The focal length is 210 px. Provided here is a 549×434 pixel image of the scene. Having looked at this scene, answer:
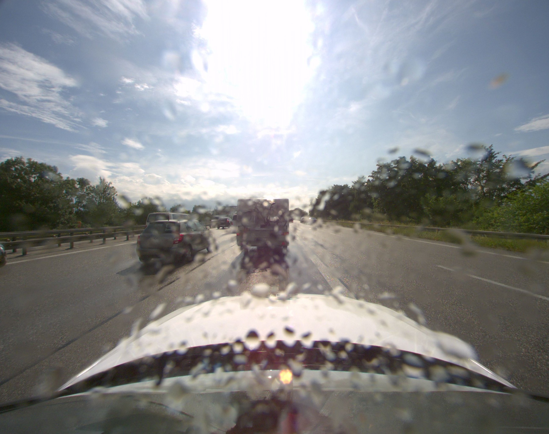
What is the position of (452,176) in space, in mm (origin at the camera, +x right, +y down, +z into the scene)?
(19941, -4399, 23569)

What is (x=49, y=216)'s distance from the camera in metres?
29.2

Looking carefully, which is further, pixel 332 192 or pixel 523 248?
pixel 332 192

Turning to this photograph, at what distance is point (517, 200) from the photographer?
11.3 m

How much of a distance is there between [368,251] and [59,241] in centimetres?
1488

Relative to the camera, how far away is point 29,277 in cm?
550

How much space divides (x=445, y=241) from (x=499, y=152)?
20.3 metres

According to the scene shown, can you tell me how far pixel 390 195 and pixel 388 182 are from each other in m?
1.58

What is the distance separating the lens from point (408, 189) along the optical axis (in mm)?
27137

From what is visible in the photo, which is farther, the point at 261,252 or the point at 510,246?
the point at 510,246

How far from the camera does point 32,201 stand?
29.4 metres

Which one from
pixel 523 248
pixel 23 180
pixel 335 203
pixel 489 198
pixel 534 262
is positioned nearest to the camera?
pixel 534 262

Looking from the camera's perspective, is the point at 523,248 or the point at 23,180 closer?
the point at 523,248

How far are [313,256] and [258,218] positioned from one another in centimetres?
259

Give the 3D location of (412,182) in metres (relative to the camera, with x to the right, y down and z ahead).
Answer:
(15.54, -3.76, 23.75)

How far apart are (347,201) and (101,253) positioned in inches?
1654

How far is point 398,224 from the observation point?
64.5ft

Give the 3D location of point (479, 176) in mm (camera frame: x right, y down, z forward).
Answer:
(22992, -4403, 23471)

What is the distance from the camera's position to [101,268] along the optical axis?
6429 mm

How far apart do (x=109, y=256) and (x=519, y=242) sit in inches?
685

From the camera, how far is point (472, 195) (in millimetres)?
29858

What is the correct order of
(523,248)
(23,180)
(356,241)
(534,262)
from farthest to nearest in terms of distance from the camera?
1. (23,180)
2. (356,241)
3. (523,248)
4. (534,262)

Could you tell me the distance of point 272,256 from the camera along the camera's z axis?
8.18 meters
